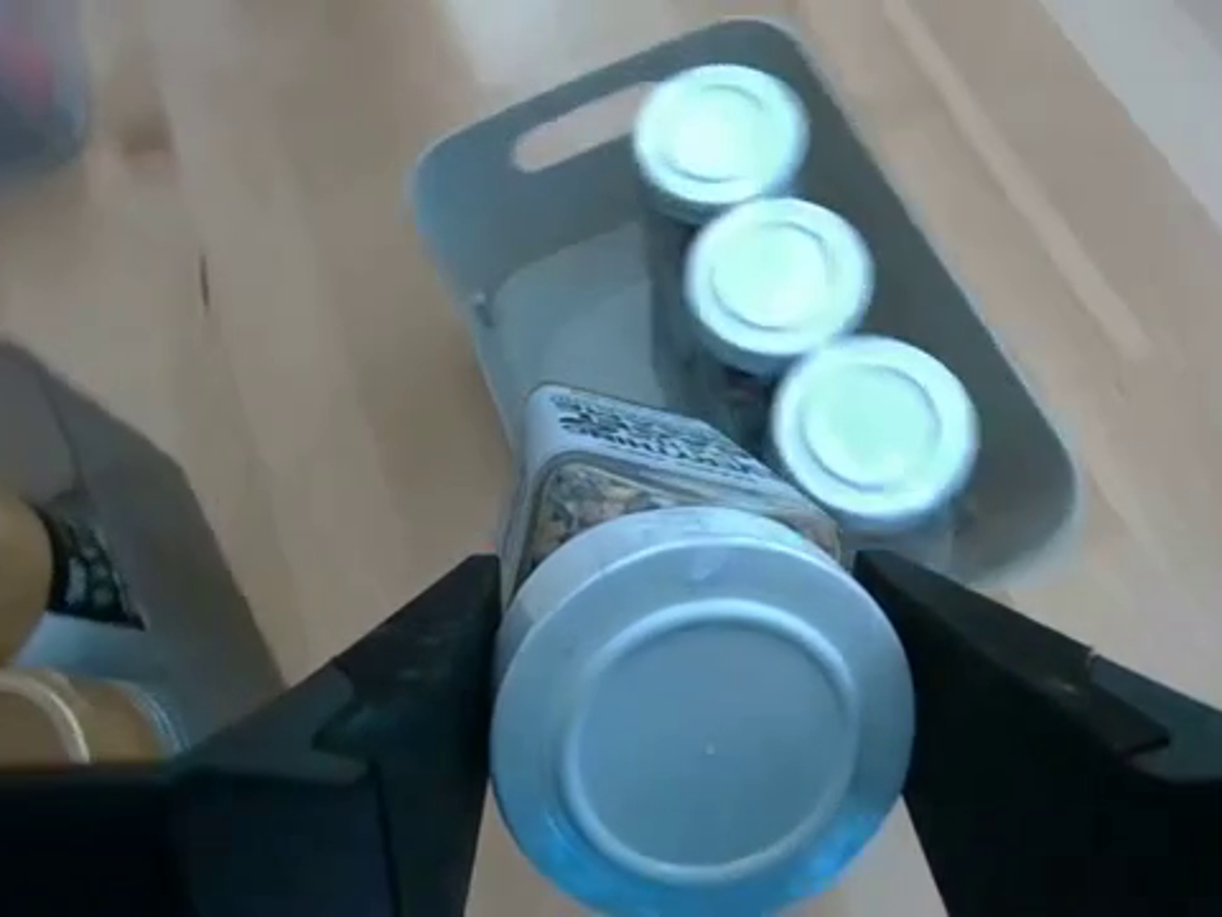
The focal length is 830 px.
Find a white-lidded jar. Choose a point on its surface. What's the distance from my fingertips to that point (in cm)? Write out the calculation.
Where the fingertips would meet: at (677, 600), depth ≈ 10.9 cm
White-lidded jar: at (703, 724), depth ≈ 8.0 cm
Ahead = object depth - fingertip depth = 8.0 - 10.9 = -2.9 cm
Right of the fingertips ≈ 0.0 cm
Down from the fingertips ≈ 0.7 cm
Distance = √(ahead² + right² + down²) = √((-2.9)² + 0.0² + 0.7²) = 3.0 cm
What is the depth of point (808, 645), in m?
0.079
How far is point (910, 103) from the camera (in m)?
0.348
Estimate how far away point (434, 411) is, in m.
0.331
